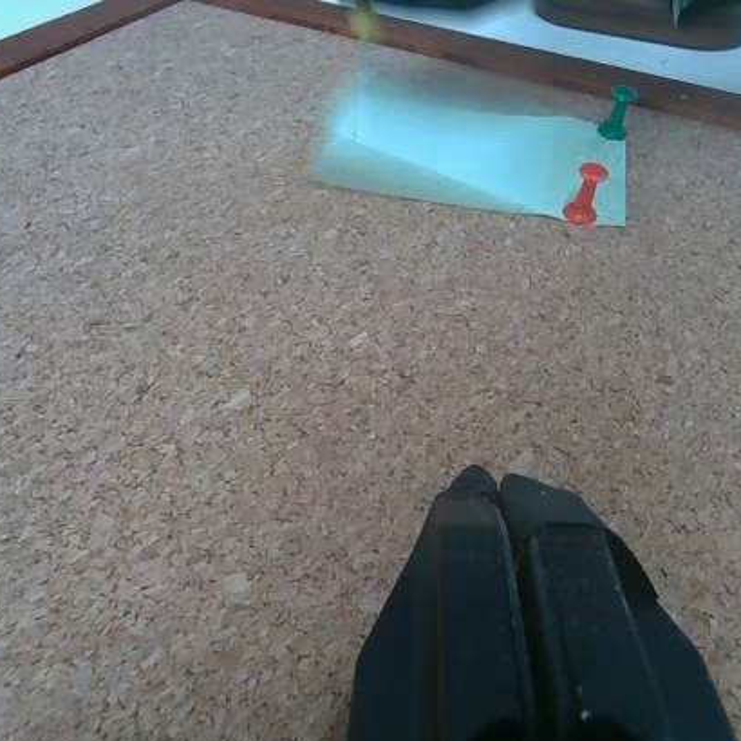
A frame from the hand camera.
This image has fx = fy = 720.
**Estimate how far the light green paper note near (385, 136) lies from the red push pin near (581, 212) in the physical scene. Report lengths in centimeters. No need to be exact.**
About 6 cm apart.

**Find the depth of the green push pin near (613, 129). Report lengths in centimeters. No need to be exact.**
Maybe 19 cm.

